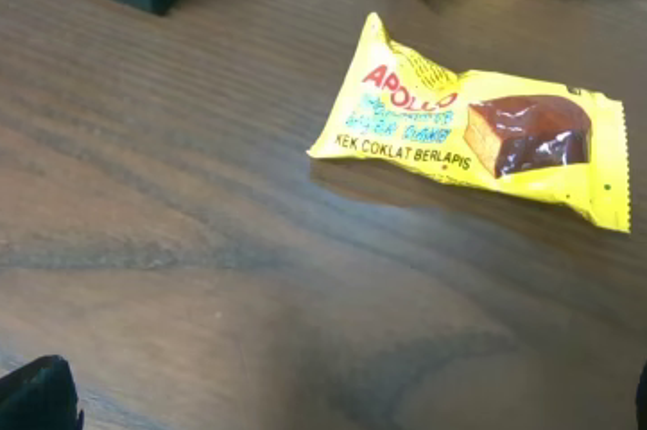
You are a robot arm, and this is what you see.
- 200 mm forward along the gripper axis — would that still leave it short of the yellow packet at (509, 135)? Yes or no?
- No.
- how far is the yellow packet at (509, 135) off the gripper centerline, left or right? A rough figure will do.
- Right by 5 cm.
